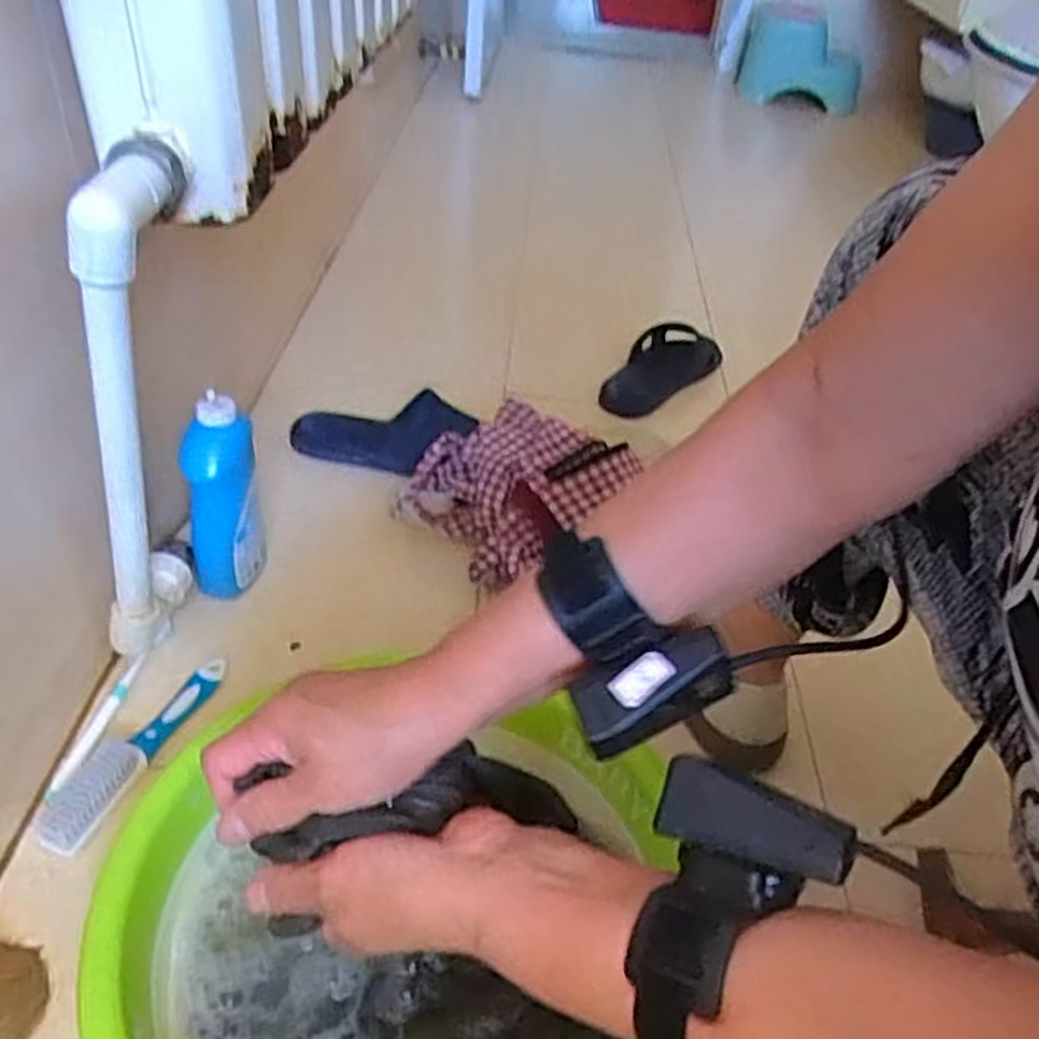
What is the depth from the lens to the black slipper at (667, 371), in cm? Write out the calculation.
Edges: (601, 409), (710, 337)
Physical size across the line of sight ≈ 17.6 cm
Size in pixels = √((710 - 601)² + (409 - 337)²) = 131 px
Focal length ≈ 880 px
Distance = focal length × physical size / size in pixels = 880 × 17.6 / 131 = 118.2 cm
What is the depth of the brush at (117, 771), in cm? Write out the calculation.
Edges: (215, 660), (50, 851)
Physical size across the line of sight ≈ 19.5 cm
Size in pixels = √((215 - 50)² + (851 - 660)²) = 252 px
Distance = focal length × physical size / size in pixels = 880 × 19.5 / 252 = 68.1 cm
